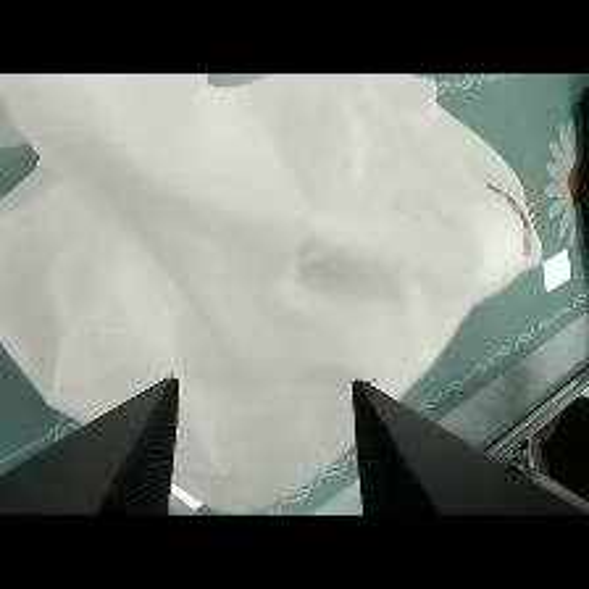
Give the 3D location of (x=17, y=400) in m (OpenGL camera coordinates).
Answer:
(-0.120, -0.045, -0.296)

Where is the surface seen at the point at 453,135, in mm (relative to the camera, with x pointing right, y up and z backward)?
(136, 129, -479)

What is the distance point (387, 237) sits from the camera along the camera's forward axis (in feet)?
1.461

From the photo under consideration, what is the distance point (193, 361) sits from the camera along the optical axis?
35.4cm

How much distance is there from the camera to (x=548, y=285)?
0.579 meters

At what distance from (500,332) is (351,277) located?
18.5 cm

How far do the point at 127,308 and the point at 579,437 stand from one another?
1.529 feet

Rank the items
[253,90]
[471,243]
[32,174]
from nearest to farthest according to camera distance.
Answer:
[32,174] < [253,90] < [471,243]

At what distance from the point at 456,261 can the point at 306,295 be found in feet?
0.484

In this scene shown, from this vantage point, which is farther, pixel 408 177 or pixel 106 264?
pixel 408 177

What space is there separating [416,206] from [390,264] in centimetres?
5.0

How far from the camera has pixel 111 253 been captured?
0.321 meters

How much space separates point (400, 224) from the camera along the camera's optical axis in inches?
17.78

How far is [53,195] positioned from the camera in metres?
0.302

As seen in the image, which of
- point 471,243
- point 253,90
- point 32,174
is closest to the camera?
point 32,174

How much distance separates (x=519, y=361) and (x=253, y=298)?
29.7 cm

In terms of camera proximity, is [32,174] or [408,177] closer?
[32,174]

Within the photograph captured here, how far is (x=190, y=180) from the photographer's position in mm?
347

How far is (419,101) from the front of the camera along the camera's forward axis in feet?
1.491

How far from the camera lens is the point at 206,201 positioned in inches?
13.94

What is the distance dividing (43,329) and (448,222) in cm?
30.9

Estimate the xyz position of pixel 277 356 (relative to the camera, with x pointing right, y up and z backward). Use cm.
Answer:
(0.2, -3.2, -39.1)
